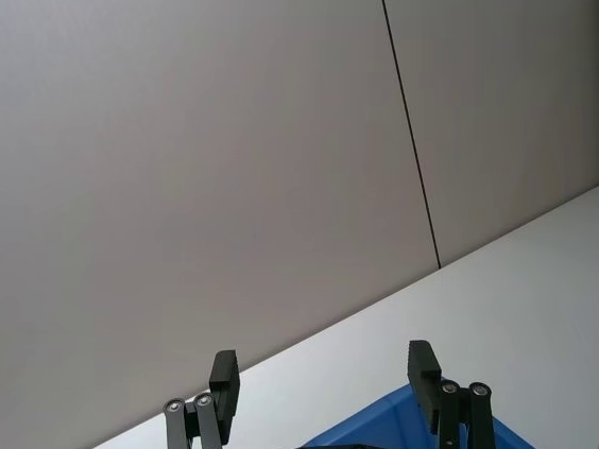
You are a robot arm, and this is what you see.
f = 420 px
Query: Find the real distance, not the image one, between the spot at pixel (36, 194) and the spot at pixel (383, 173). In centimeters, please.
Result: 43.7 centimetres.
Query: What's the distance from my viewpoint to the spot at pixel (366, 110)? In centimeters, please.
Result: 57.9 centimetres.
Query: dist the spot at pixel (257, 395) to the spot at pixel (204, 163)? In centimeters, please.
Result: 29.0 centimetres.
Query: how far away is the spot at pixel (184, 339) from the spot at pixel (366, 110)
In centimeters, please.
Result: 39.0 centimetres.
